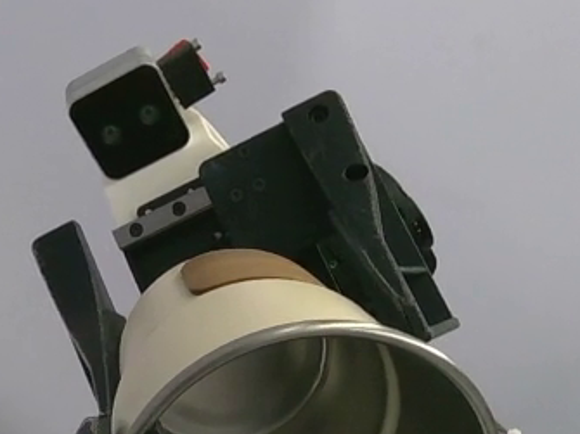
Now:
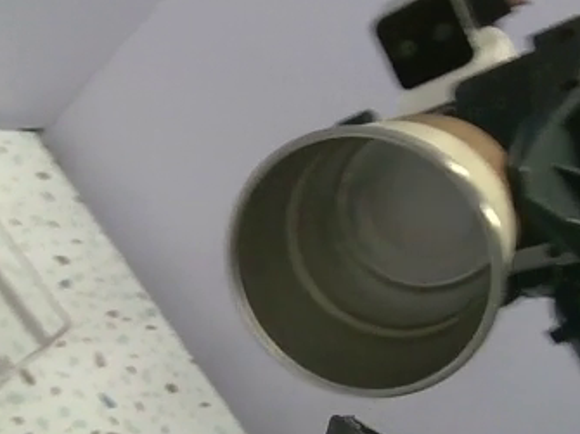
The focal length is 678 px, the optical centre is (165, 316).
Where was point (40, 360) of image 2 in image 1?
out of view
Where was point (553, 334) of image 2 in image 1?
moved
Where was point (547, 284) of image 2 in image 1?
moved
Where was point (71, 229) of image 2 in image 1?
out of view
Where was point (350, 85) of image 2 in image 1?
[61, 126]
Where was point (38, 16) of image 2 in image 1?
out of view
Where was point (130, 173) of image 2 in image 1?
out of view
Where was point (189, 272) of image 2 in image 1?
out of view
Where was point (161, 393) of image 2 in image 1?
out of view
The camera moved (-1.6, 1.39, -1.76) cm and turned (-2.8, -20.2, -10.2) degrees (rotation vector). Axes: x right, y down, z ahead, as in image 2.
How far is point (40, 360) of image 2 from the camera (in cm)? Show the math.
In image 1: out of view, so can't triangulate
Estimated depth ≈ 68.4 cm
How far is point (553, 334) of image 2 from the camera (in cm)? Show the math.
In image 1: it moved, so can't triangulate
Estimated depth ≈ 37.2 cm
